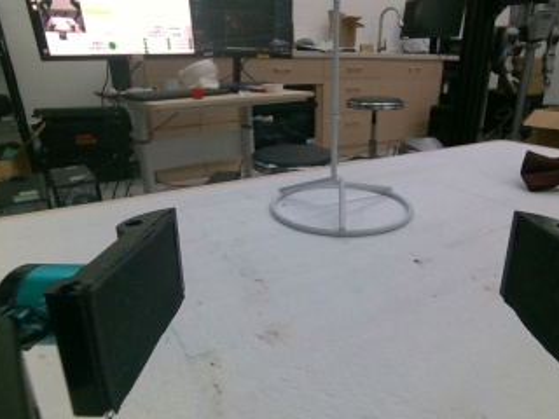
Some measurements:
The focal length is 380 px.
Operator: Is a bright display visible?
Robot: yes
Operator: Determine whether the spot at pixel <182, 32> is located at a distance greater than 40in from the camera.
Robot: yes
